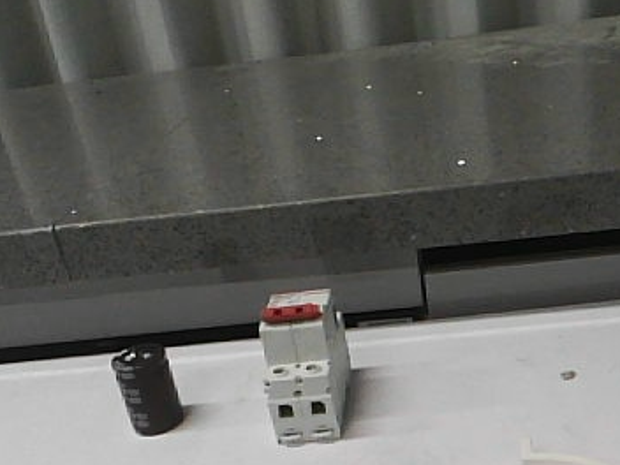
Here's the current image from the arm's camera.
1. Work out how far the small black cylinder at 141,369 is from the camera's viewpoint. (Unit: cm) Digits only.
48.9
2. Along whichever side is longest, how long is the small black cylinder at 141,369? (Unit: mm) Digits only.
53
